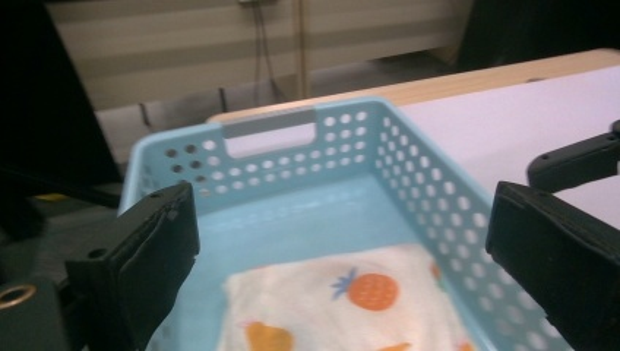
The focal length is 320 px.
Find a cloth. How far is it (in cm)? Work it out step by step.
Position in the image: (363, 300)
Opposite edges: (228, 297), (448, 297)
Span in pixels = 448 - 228 = 220 px
Real span: about 14.6 cm
Distance from the camera = focal length * real span / span in pixels = 320 * 14.6 / 220 = 21.2 cm
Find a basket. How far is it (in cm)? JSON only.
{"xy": [363, 189], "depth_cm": 31.0}
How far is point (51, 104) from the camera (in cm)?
92.2
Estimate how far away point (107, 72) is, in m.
1.184
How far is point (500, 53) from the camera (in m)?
1.408
